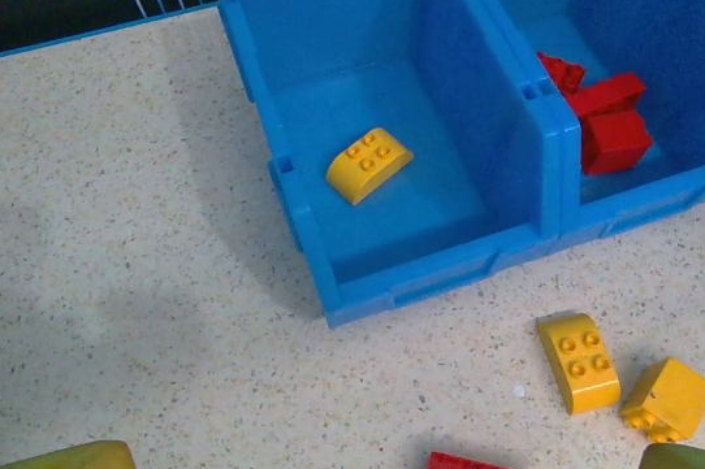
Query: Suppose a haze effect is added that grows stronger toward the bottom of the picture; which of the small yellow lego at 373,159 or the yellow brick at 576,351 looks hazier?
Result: The yellow brick
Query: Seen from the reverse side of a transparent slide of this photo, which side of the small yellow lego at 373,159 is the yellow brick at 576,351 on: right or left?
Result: Left
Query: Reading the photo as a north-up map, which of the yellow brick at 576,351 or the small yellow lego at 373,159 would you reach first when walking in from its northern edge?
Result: The small yellow lego
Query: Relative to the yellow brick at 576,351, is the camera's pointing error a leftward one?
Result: Yes
